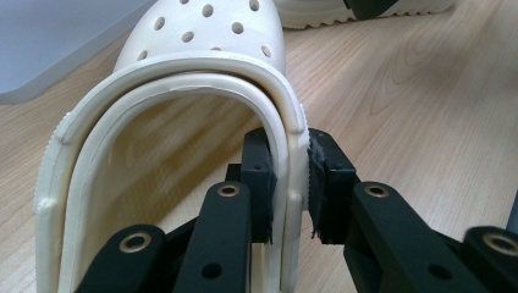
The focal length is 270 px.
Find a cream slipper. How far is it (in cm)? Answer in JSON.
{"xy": [109, 167], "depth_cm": 9.7}
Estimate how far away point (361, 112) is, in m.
0.216
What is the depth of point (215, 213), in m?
0.065
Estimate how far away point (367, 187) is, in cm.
7.4
